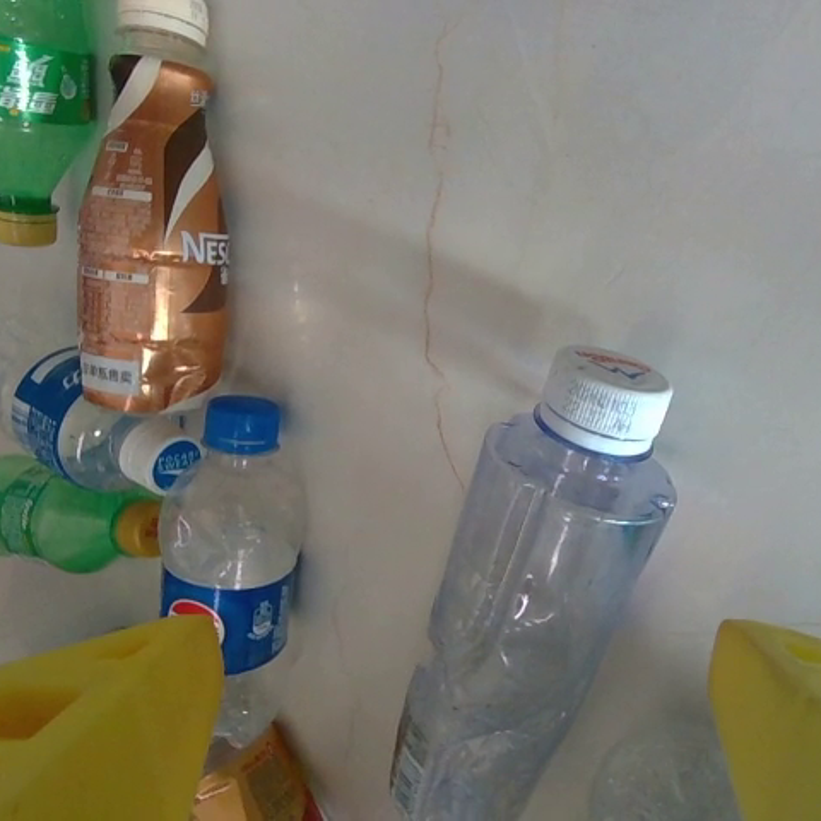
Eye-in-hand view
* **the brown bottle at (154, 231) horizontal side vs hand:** Left.
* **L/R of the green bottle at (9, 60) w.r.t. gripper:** Left.
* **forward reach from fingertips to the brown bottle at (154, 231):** 0.185 m.
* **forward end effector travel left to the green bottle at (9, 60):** 0.248 m.
